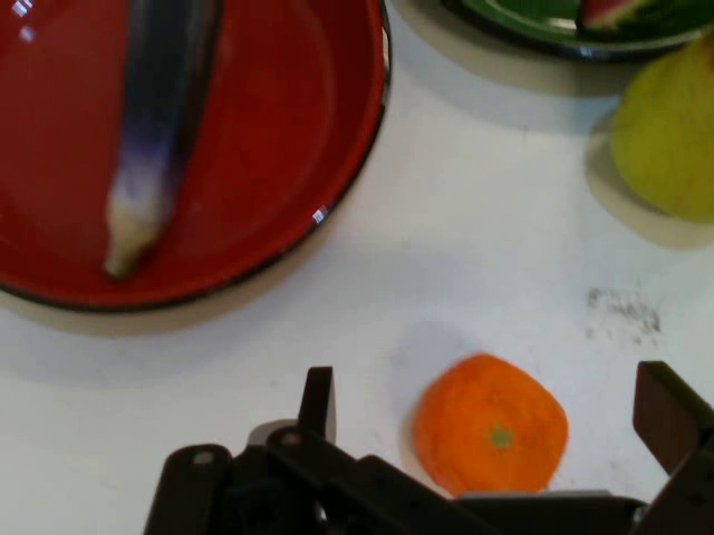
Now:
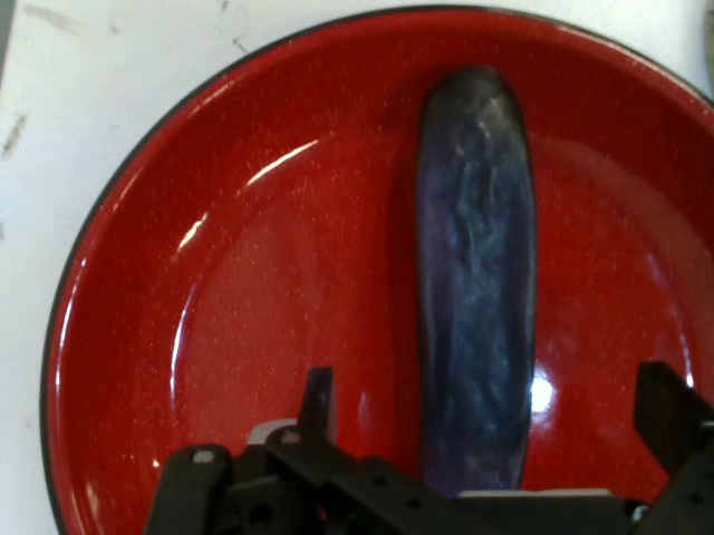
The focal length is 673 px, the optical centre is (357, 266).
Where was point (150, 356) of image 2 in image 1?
out of view
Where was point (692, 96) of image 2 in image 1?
out of view
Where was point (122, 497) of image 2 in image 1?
out of view
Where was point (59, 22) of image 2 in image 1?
out of view
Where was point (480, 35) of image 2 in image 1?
out of view
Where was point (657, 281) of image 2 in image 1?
[310, 49]
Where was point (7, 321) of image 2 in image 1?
out of view
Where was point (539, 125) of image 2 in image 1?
out of view
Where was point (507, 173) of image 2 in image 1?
out of view
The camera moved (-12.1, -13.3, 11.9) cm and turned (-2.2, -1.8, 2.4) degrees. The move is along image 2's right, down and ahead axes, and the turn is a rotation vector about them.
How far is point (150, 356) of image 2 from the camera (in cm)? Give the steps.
Same point in image 1: out of view, so can't triangulate
Depth: about 23.7 cm
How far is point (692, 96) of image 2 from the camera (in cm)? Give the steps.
Same point in image 1: out of view, so can't triangulate
Depth: about 21.8 cm
